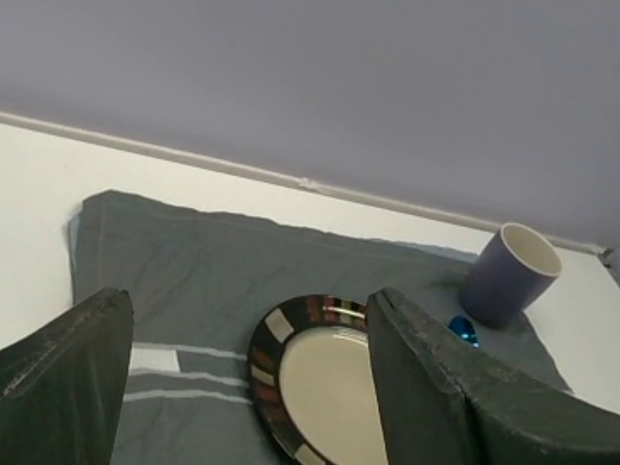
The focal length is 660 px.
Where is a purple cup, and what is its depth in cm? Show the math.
Pixel: (516, 264)
Edges: (476, 318), (541, 237)
Apparent span = √((541 − 476)² + (318 − 237)²) = 104 px
Actual span ≈ 12.3 cm
Distance from the camera = focal length × actual span ÷ apparent span = 660 × 12.3 ÷ 104 = 78.1 cm
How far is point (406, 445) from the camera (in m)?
0.108
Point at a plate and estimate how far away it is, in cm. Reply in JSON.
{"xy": [310, 369], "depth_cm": 59.9}
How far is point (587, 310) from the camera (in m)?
0.900
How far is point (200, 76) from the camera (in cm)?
74.8
